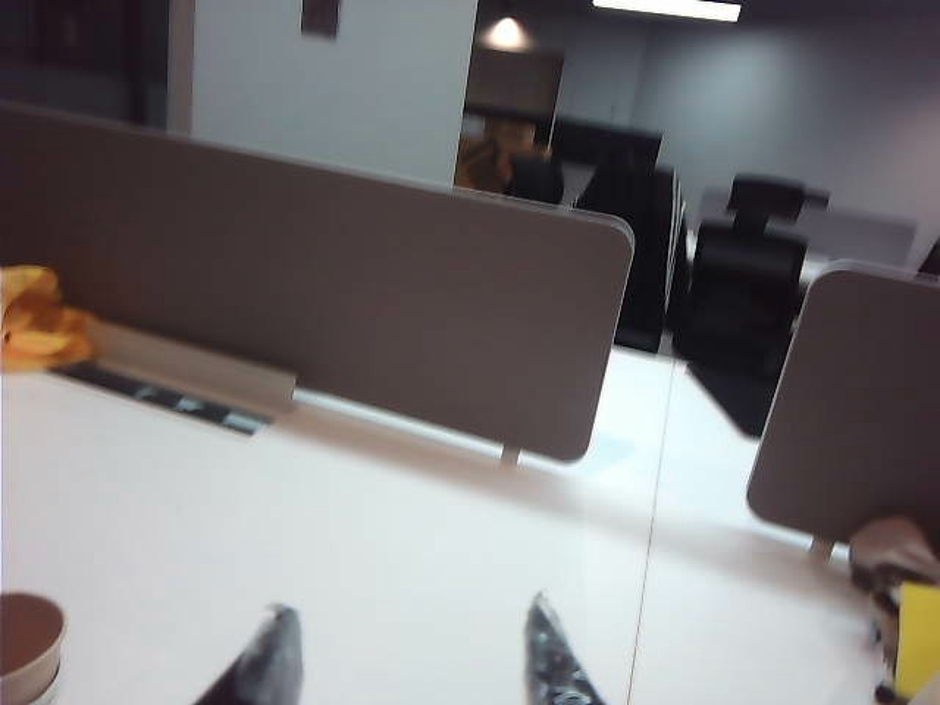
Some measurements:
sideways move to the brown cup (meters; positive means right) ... -0.26
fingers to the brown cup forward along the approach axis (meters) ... 0.18
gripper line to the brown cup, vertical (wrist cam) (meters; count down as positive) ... 0.26
